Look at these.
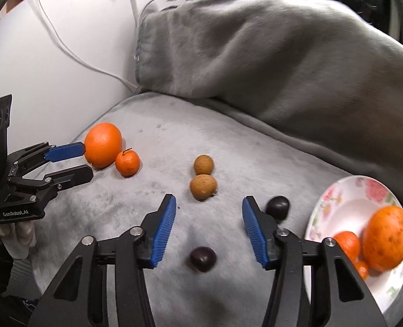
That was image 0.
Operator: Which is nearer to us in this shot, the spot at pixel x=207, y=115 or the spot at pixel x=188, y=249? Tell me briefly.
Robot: the spot at pixel x=188, y=249
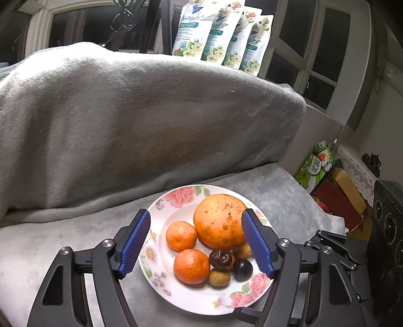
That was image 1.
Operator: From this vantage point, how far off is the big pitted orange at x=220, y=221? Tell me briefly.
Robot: 6.4 in or so.
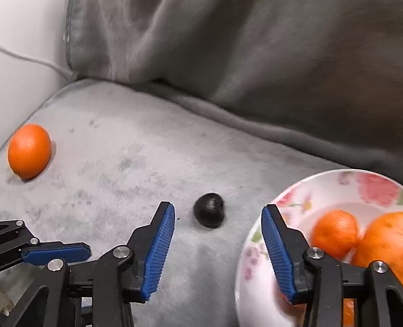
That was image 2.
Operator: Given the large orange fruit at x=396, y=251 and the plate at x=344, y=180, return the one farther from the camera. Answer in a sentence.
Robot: I think the plate.
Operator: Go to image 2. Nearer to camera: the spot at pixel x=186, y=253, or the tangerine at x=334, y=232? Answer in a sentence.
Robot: The tangerine at x=334, y=232 sits closer.
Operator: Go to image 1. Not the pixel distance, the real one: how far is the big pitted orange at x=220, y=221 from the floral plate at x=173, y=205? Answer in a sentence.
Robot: My estimate is 2.9 in.
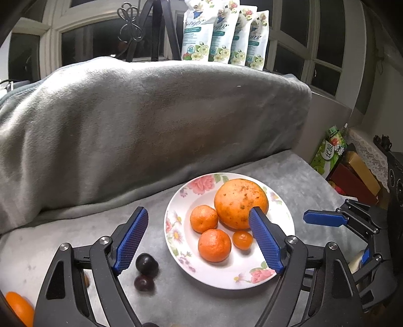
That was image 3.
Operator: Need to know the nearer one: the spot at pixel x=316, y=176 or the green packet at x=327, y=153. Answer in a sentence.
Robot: The spot at pixel x=316, y=176 is nearer the lens.
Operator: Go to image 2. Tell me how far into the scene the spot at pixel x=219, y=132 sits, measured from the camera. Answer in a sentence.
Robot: The spot at pixel x=219, y=132 sits about 9.9 in away.
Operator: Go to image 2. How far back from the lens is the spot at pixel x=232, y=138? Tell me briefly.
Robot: 9.5 in from the camera.
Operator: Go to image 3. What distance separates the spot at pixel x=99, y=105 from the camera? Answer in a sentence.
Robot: It's 5.4 in away.
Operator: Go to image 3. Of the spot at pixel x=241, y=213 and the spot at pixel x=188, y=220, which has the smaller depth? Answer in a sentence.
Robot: It's the spot at pixel x=241, y=213.
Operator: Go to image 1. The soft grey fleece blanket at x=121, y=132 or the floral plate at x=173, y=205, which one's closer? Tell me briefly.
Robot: Should be the soft grey fleece blanket.
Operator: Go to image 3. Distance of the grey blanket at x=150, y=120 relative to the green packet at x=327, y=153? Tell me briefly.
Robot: Around 29.3 in.
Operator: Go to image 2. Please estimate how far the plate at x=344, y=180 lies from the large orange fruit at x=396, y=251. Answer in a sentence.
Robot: The distance is about 3.1 in.
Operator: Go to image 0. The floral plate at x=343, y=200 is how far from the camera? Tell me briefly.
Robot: Depth: 5.3 in.
